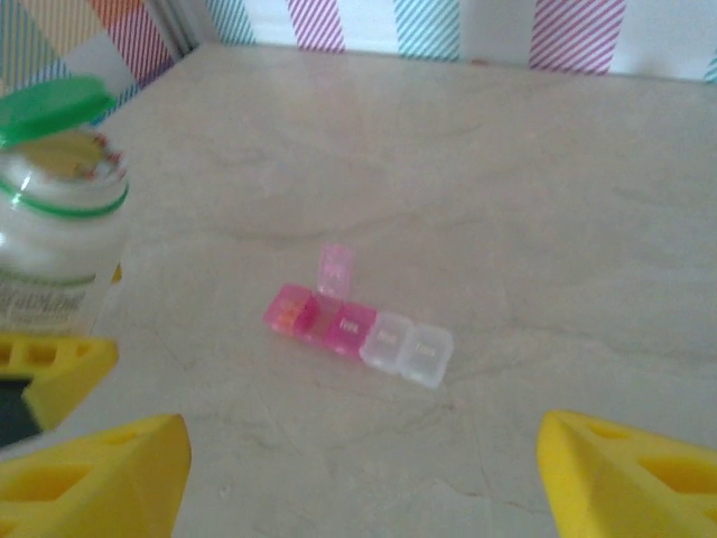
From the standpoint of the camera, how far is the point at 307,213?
0.442 meters

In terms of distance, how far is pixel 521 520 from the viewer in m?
0.249

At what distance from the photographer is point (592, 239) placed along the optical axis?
35.7cm

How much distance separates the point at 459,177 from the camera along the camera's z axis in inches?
16.96

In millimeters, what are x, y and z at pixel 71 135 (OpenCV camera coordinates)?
(-92, -44, 142)

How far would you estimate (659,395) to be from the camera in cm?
27.5

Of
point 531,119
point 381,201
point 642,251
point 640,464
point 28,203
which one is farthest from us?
point 531,119

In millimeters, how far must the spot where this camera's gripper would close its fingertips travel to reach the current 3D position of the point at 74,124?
121

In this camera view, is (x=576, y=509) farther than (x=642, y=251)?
No

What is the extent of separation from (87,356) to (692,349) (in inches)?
13.78

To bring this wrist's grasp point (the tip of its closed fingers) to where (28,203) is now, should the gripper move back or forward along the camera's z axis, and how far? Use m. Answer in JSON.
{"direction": "forward", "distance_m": 0.041}

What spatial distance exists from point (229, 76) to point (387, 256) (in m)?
0.452

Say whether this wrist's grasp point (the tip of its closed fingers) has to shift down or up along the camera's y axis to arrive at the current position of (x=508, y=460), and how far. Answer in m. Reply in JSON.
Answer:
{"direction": "down", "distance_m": 0.082}

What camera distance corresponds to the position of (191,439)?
31.8 centimetres

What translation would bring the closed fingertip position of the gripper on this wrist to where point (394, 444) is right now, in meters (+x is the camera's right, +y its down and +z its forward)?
(0.026, 0.079, 0.196)

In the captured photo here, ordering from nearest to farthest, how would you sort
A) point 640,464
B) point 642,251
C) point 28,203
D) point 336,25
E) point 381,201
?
point 640,464
point 28,203
point 642,251
point 381,201
point 336,25

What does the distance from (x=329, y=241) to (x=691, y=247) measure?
0.293m

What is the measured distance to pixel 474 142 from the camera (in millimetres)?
459

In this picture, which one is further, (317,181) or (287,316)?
(317,181)

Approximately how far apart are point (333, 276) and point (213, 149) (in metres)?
0.302

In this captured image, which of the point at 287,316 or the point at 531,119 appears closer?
the point at 287,316

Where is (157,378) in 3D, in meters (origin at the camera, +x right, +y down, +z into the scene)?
(-0.159, 0.087, 0.356)

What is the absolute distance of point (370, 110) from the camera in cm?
53.4

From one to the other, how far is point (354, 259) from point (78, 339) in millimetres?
246

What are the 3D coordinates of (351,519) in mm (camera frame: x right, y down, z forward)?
(-1, 151, 266)

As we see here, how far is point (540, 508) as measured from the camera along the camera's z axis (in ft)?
0.821

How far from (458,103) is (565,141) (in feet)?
0.434
